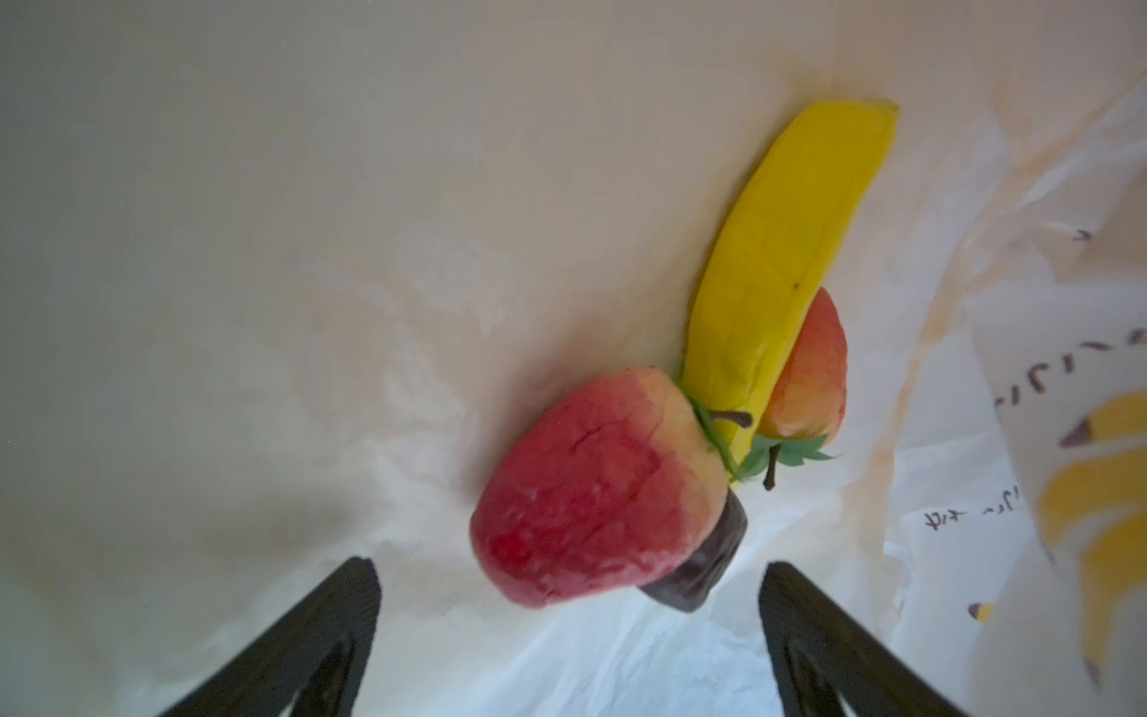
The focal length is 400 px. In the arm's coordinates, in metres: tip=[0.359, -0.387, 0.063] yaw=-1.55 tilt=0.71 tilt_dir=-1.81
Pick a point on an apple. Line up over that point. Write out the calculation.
Apple: pixel (596, 490)
Going straight down, the gripper lands at: (572, 582)
Gap right in the image ≈ 0.012 m
Gap up in the image ≈ 0.017 m
Image right, in the arm's axes = (cos(yaw), sin(yaw)) = (cos(-1.55), sin(-1.55)) = (0.021, -1.000)
Image up, in the arm's axes = (-sin(yaw), cos(yaw)) = (1.000, 0.021)
Move = gap right × image right + gap up × image up = 0.012 × (0.021, -1.000) + 0.017 × (1.000, 0.021) = (0.017, -0.012) m
New position = tip + move = (0.359, -0.387) + (0.017, -0.012) = (0.376, -0.399) m
Distance to move = √(0.017² + (-0.012)²) = 0.021 m
Lined up already (within 0.02 m)? 0.021 ≥ 0.02, so no
